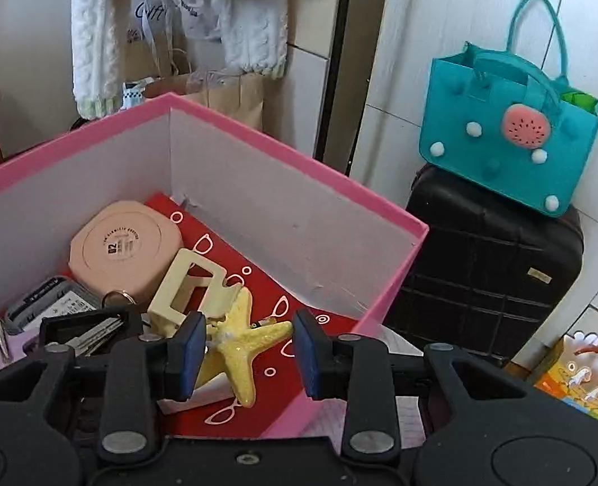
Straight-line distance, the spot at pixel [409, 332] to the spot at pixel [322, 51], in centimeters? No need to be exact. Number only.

75

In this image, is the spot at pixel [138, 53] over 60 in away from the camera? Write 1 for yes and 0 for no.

0

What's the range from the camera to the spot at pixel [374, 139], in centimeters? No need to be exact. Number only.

98

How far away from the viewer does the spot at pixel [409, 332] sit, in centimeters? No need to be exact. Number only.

88

